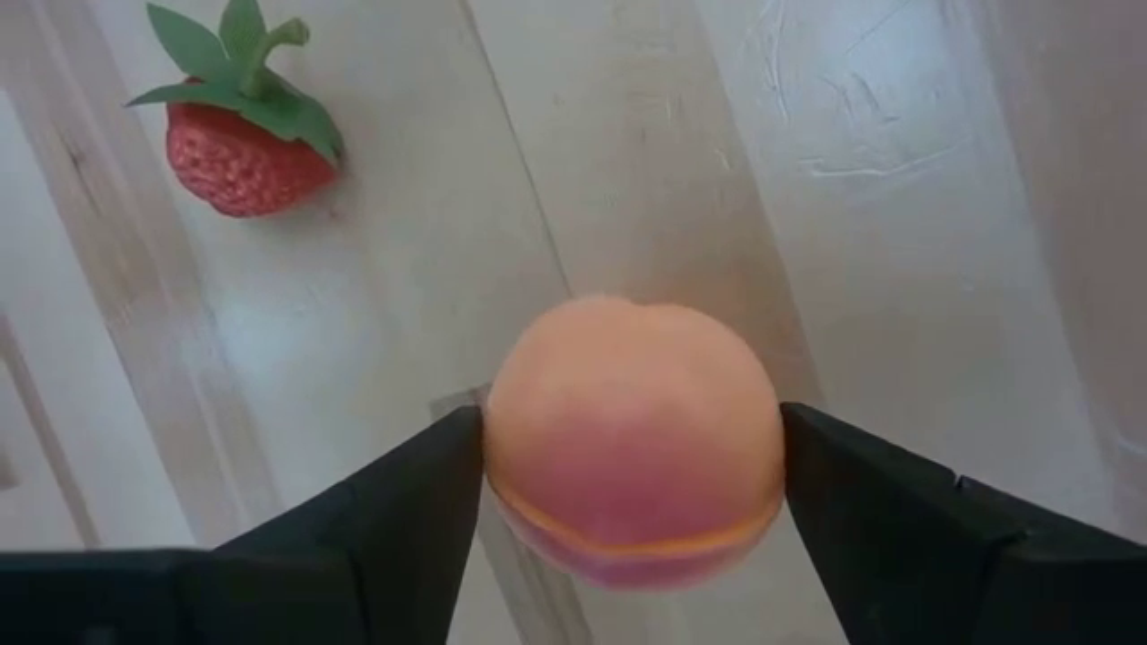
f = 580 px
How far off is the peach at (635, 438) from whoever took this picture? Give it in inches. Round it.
It's 3 in away.

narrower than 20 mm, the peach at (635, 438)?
no

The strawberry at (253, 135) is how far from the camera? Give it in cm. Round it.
The depth is 11 cm.

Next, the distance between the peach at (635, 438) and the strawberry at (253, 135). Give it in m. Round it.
I'd say 0.09 m.

